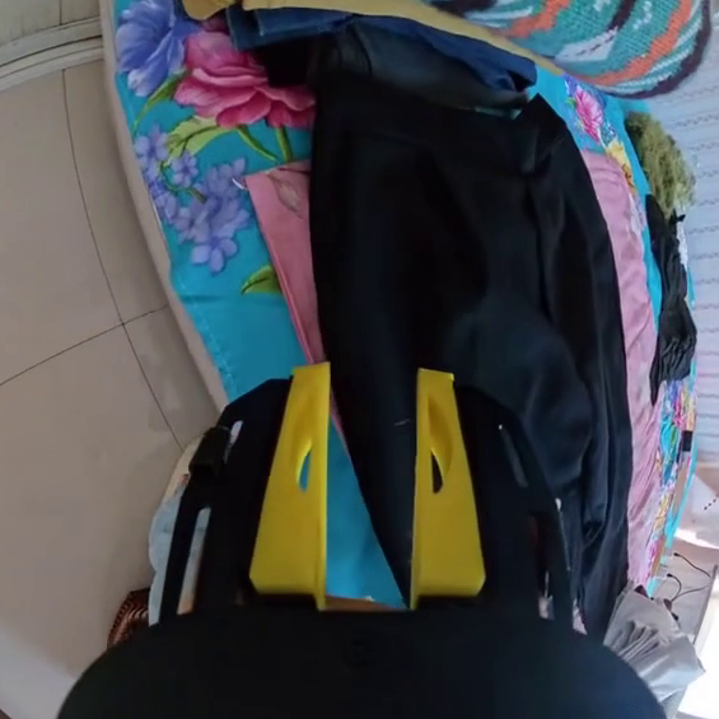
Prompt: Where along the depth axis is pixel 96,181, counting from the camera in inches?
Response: About 25.8 inches.

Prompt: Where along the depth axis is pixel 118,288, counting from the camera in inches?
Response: About 27.7 inches.

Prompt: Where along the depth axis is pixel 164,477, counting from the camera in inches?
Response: About 29.7 inches.

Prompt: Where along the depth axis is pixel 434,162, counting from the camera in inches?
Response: About 10.1 inches.

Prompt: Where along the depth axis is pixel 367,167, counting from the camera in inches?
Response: About 9.2 inches.

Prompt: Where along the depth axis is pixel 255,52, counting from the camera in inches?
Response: About 8.3 inches.

